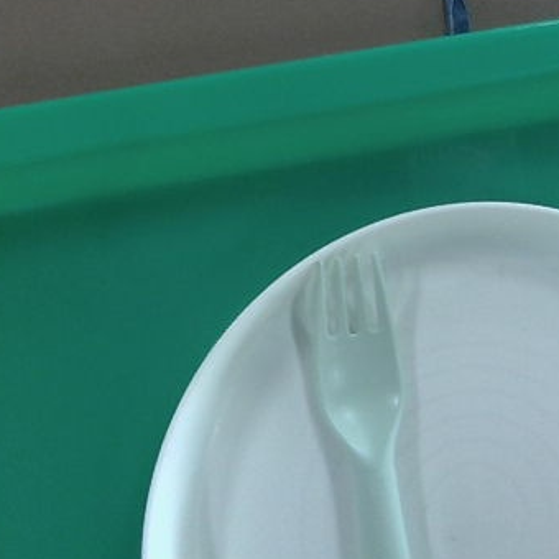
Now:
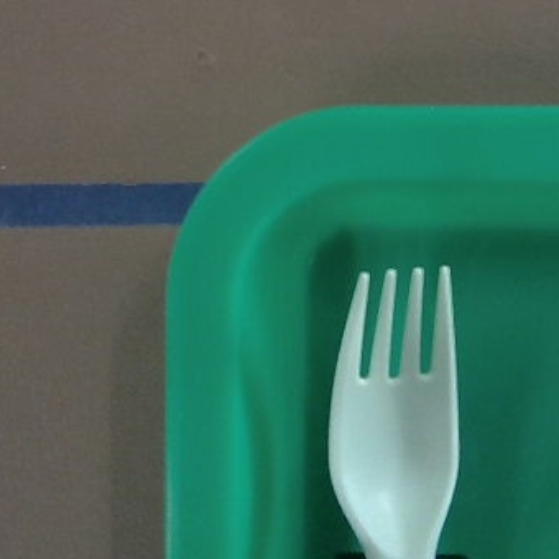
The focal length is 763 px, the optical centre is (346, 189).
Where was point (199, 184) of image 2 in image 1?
out of view
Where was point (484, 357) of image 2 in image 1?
[54, 311]
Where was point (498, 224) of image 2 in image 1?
[43, 205]
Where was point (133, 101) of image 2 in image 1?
out of view
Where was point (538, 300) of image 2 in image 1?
[89, 258]
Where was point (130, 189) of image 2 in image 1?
out of view
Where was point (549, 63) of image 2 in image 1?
[69, 75]
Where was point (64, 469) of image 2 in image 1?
out of view
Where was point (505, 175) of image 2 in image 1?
out of view
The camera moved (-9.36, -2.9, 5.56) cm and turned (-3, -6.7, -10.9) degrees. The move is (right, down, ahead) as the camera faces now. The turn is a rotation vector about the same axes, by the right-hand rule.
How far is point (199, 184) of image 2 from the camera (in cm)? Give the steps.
In image 1: out of view, so can't triangulate
Estimated depth ~ 17.9 cm
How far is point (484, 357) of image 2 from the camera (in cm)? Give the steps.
In image 1: (54, 311)
Lens distortion: small
Without the rotation = (54, 311) rotated by (3, 6.7, 10.9) degrees = (140, 220)
Disparity in x = 140 - 484 = -344 px
Pixels from centre = 140 - 346 = -206 px
Depth = (focal length * move right - pixels from centre * move ahead) / disparity = (763 * (-9.36) - (-206) * 5.56) / (-344) = (-7141.68 - (-1145.36)) / (-344) = -5996.32 / (-344) = 17.4 cm
